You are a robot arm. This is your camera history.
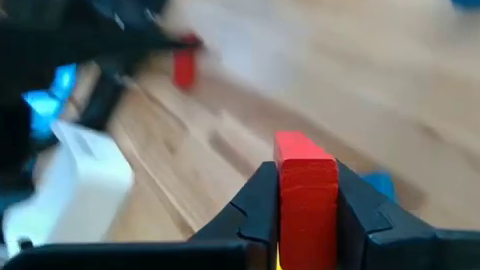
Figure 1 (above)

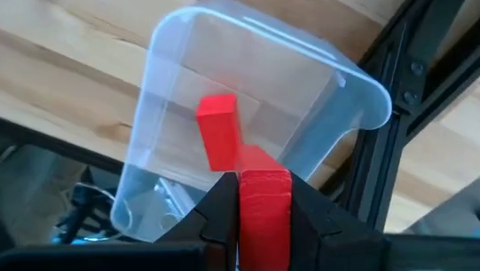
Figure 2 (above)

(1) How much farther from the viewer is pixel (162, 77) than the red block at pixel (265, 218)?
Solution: Approx. 0.157 meters
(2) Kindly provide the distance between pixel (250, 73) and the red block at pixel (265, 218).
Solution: Approx. 0.170 meters
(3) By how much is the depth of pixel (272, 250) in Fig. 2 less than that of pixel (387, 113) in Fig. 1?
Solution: 0.177 meters
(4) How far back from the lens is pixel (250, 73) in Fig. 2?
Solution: Approx. 0.237 meters
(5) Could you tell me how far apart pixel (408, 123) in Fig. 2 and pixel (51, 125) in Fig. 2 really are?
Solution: Approx. 0.304 meters
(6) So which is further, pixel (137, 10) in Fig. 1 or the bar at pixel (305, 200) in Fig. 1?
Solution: Pixel (137, 10) in Fig. 1
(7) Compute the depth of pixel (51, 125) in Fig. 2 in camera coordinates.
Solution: Approx. 0.272 meters
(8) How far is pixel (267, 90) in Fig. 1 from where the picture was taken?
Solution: Approx. 0.349 meters
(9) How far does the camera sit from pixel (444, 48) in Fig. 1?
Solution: Approx. 0.241 meters
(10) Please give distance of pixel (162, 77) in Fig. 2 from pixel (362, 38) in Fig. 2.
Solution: Approx. 0.161 meters
